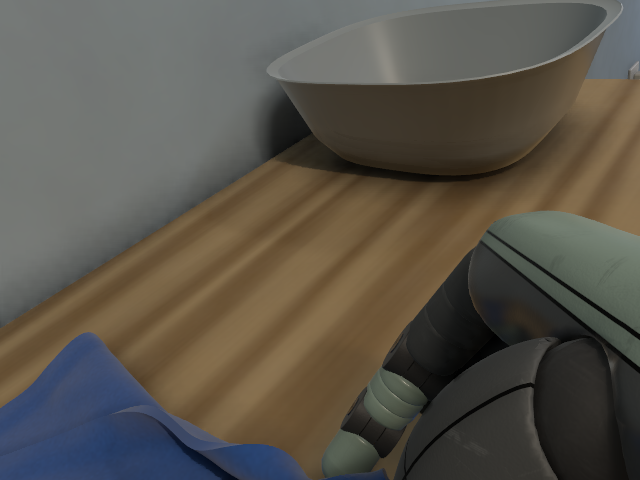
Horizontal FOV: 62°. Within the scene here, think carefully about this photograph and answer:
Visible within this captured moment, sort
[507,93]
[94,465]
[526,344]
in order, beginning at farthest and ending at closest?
1. [507,93]
2. [94,465]
3. [526,344]

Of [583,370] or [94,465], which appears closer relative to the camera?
[583,370]

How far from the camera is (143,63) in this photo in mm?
480

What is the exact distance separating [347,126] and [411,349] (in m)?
0.321

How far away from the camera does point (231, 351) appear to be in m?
0.335

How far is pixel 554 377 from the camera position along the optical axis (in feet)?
0.281

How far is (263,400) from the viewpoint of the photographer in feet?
0.965

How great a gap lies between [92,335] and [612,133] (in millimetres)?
448

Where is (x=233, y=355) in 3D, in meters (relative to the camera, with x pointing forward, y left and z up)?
(0.331, 0.053, -0.071)

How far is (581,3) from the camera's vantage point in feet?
1.580

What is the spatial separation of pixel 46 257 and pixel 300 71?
302 mm

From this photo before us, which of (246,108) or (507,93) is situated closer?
(507,93)

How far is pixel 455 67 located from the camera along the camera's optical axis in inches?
23.34

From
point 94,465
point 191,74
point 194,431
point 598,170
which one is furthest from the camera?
point 191,74

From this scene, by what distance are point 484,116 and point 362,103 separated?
0.319ft

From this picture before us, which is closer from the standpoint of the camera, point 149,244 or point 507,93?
point 507,93

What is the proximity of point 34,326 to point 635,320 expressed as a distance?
0.426m

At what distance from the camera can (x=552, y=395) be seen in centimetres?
8.4

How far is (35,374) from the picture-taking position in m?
0.359

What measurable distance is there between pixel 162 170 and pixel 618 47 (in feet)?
4.876

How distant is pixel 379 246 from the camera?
398 mm

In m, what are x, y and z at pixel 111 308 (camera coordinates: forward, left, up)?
(0.407, 0.158, -0.052)

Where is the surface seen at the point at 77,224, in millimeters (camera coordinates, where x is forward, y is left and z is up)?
(465, 210, 13)
